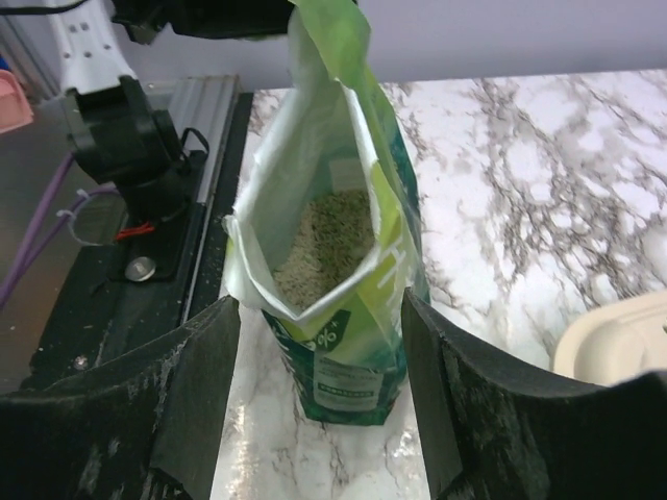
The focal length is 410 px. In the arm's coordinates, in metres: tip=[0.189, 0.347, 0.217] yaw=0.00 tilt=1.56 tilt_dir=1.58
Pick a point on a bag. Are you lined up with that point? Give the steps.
Bag: pixel (344, 330)
Spot straight below the gripper: (322, 345)
Error right in the image ≈ 0.010 m
Error up in the image ≈ 0.005 m
Image right, in the arm's axes = (cos(yaw), sin(yaw)) = (cos(0.00), sin(0.00)) = (1.000, 0.000)
Image up, in the arm's axes = (-sin(yaw), cos(yaw)) = (0.000, 1.000)
Move = error right × image right + error up × image up = 0.010 × (1.000, 0.000) + 0.005 × (0.000, 1.000) = (0.010, 0.005) m
Target = tip + move = (0.189, 0.347) + (0.010, 0.005) = (0.199, 0.352) m
Distance to move = √(0.010² + 0.005²) = 0.011 m
Lined up (within 0.02 m)? 0.011 < 0.02, so yes
